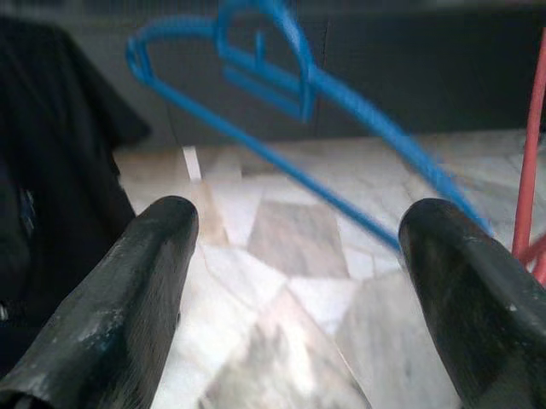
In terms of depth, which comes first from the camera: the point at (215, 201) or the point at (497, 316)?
The point at (215, 201) and the point at (497, 316) differ in depth, and the closer of them is the point at (497, 316).

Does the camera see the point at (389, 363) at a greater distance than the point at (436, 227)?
yes

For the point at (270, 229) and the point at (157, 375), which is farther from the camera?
Comparing the point at (157, 375) and the point at (270, 229), the more distant object is the point at (270, 229).

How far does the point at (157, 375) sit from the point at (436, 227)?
Going straight from the point at (436, 227) to the point at (157, 375) covers 0.074 m.

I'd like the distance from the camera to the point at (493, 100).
The point at (493, 100) has a depth from the camera of 0.850 m.

